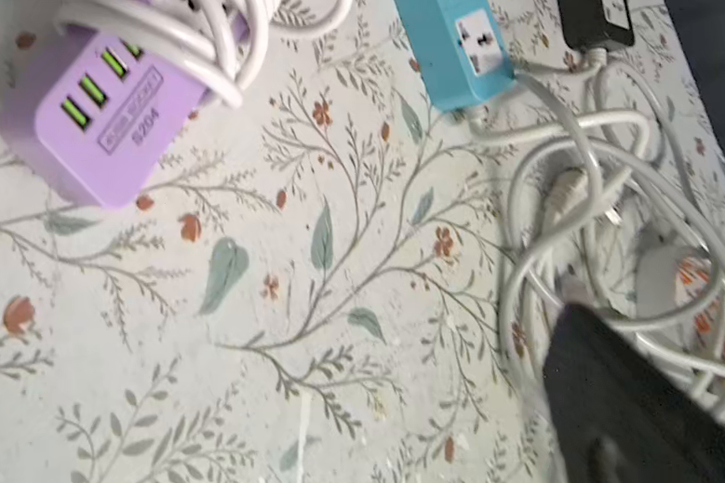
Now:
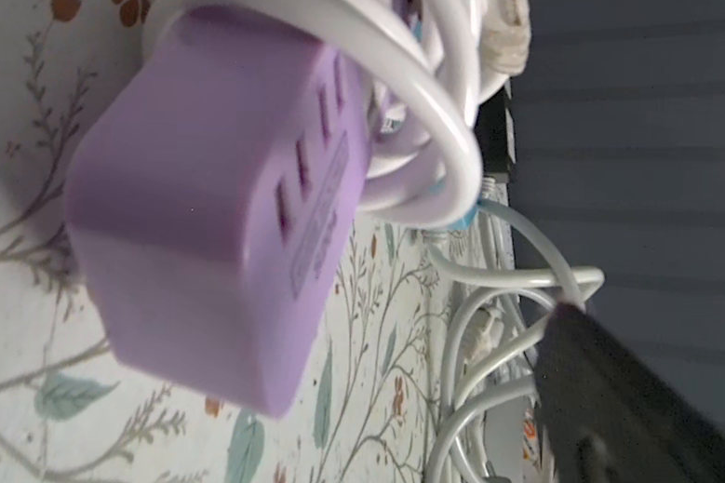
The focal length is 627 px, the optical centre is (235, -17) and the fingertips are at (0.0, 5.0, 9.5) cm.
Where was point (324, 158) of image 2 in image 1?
[123, 83]
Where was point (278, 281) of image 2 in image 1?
[82, 147]
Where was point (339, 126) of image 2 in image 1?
[140, 65]
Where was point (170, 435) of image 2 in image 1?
[151, 248]
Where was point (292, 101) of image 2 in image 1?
[73, 62]
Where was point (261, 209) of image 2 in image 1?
[49, 118]
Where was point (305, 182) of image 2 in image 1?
[99, 98]
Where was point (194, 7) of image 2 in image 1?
[65, 25]
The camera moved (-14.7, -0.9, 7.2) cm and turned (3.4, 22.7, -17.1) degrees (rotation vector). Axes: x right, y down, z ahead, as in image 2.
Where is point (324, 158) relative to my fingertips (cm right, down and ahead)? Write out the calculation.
Same point in image 1: (123, 83)
Lens distortion: small
Without the rotation = (123, 83) rotated by (-3.4, -22.7, 17.1) degrees = (-207, 56)
Shift in x = -207 - 324 = -531 px
Pixels from centre = -207 - 235 = -442 px
Depth = (focal length * move right - pixels from centre * move ahead) / shift = (627 * (-14.7) - (-442) * 7.2) / (-531) = (-9216.9 - (-3182.4)) / (-531) = -6034.5 / (-531) = 11.4 cm
Right of the camera ≈ 1.6 cm
Down from the camera ≈ 3.0 cm
Offset = (right, down, depth) - fingertips = (1.6, 3.0, 11.4) - (0.0, 5.0, 9.5) = (1.6, -2.0, 1.9) cm
Would closing now pinch that exact spot? no
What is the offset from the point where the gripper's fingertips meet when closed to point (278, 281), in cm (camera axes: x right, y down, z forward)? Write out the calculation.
Same point in image 1: (82, 147)
Lens distortion: small
Without the rotation = (82, 147) rotated by (-3.4, -22.7, 17.1) degrees = (-294, 121)
Shift in x = -294 - 278 = -572 px
Pixels from centre = -294 - 235 = -529 px
Depth = (focal length * move right - pixels from centre * move ahead) / shift = (627 * (-14.7) - (-529) * 7.2) / (-572) = (-9216.9 - (-3808.8)) / (-572) = -5408.1 / (-572) = 9.5 cm
Right of the camera ≈ 0.6 cm
Down from the camera ≈ 4.2 cm
Offset = (right, down, depth) - fingertips = (0.6, 4.2, 9.5) - (0.0, 5.0, 9.5) = (0.6, -0.8, 0.0) cm
Would closing now pinch that exact spot? yes
